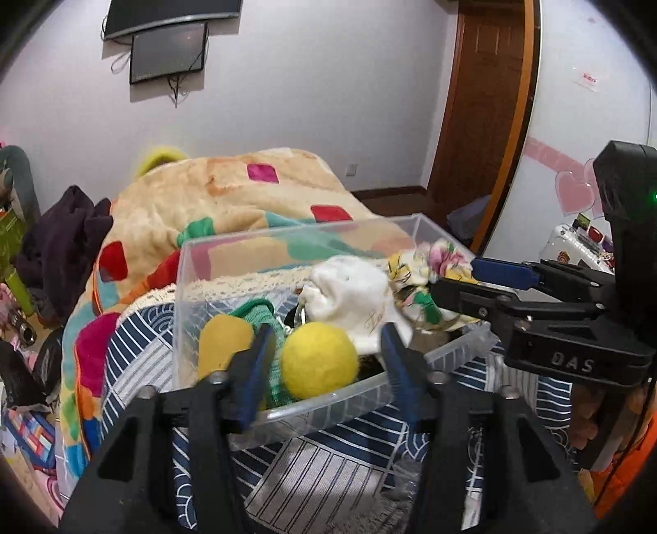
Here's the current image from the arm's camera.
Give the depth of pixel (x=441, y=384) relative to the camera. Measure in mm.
~71 mm

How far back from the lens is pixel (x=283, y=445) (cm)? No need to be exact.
~14 cm

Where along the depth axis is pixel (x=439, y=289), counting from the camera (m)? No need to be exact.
~0.15 m

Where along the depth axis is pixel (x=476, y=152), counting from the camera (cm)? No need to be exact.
~158 cm

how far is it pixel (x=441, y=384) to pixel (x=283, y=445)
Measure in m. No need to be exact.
~0.13 m

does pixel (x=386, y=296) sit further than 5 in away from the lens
yes

